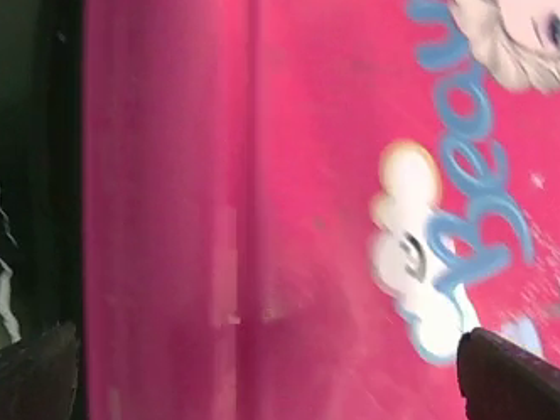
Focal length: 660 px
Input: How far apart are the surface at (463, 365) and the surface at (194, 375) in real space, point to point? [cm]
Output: Approx. 6.6 cm
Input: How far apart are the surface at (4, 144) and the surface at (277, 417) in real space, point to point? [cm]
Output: Approx. 27.4 cm
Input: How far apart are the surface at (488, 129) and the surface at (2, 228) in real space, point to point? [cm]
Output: Approx. 27.7 cm
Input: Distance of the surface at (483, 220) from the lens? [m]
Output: Approx. 0.204 m
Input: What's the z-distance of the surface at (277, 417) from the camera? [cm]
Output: Approx. 16.9 cm
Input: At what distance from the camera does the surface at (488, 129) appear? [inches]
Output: Approx. 8.2 in
